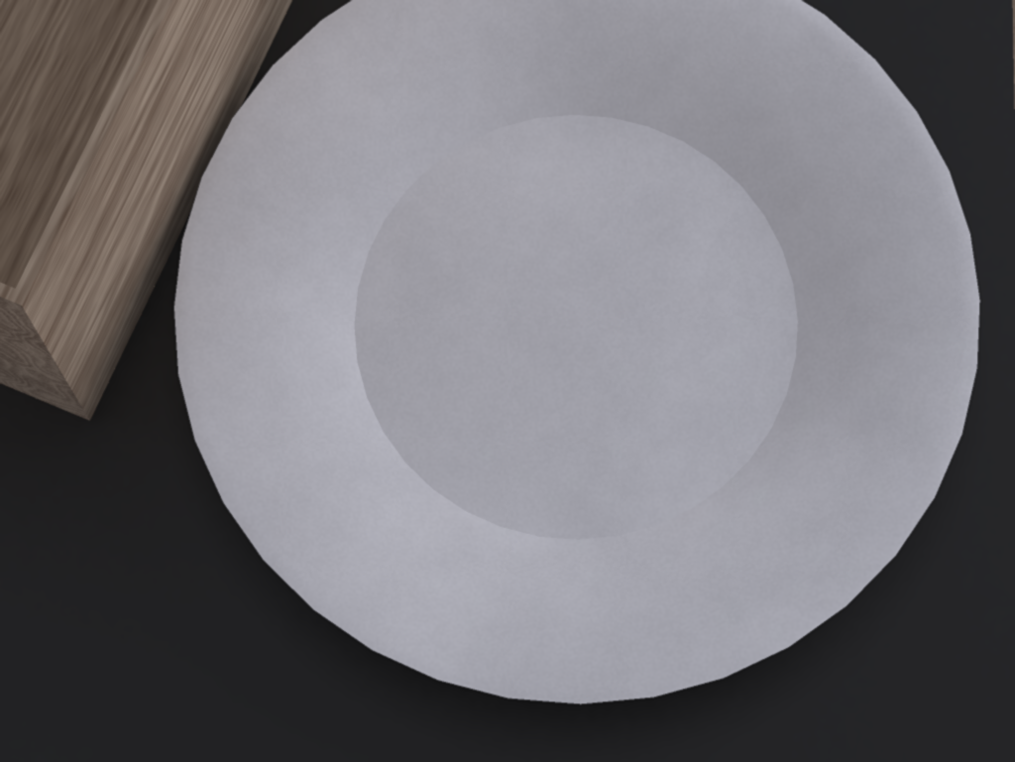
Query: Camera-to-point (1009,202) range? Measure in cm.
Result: It's roughly 59.9cm from the lens.
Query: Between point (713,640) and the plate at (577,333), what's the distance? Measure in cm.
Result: Just about 7.2cm.
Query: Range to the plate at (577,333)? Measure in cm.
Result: 58.8cm from the camera.
